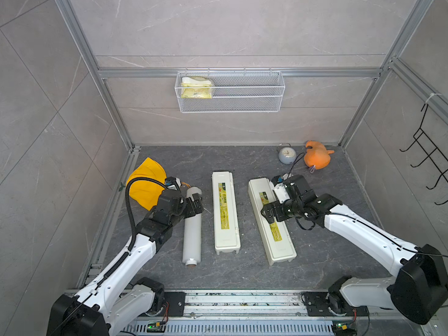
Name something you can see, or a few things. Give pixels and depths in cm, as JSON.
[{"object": "yellow wipes packet", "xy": [192, 87], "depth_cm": 88.9}, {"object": "white wire mesh basket", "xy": [267, 94], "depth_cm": 89.6}]
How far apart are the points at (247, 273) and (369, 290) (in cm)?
40.0
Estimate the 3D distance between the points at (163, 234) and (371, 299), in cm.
54.3
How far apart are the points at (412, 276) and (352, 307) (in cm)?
31.2
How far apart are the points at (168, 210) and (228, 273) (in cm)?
37.7
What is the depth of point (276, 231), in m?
0.825
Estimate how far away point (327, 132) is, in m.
1.193
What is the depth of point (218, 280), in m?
0.805
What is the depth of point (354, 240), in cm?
51.5
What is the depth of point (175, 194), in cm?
62.8
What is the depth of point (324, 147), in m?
1.152
